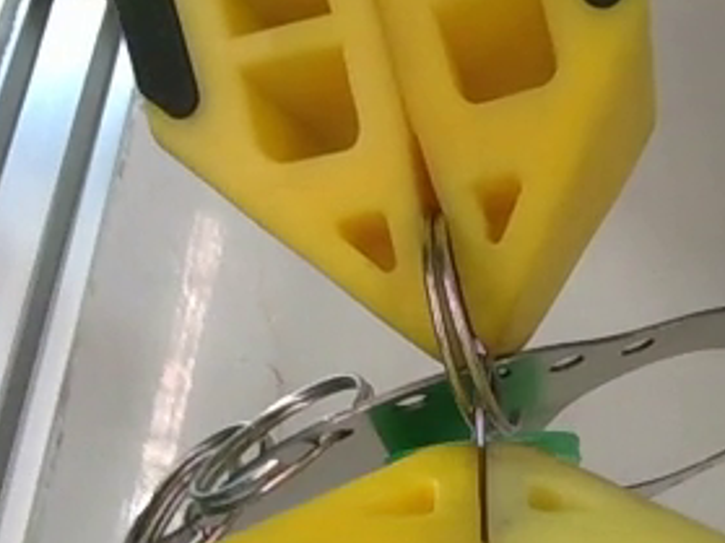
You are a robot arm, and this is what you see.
[request] Distance of the point located at (471, 424) from the lens? Reply in plain English.
[reply] In this image, the depth of the point located at (471, 424) is roughly 4.0 inches.
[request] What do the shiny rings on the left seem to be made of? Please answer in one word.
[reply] Metal
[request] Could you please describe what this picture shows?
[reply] Yellow gripper-like pieces with square and triangular holes are seen close up, with metal rings, a green item and a slotted grey strip near them, against a pale surface.
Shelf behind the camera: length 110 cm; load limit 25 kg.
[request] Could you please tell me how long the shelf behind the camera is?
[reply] The shelf behind the camera is 110 cm long.
[request] The point at (165, 328) is how far from the camera? Reply in plain English.
[reply] By my estimate, the point at (165, 328) is 12.8 inches from the camera.
[request] Given 28 inches, is the point at (575, 313) nearer the camera than that?
[reply] yep
